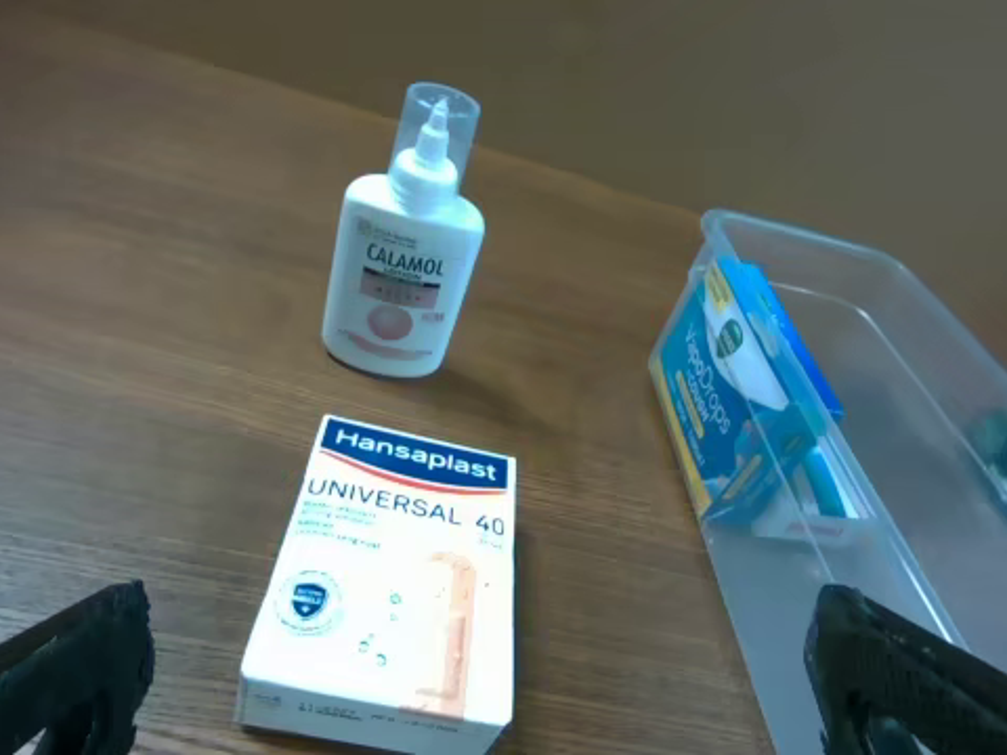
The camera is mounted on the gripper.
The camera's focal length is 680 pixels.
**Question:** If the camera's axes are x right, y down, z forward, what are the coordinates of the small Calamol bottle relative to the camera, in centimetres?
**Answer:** (-3.1, -6.4, 28.7)

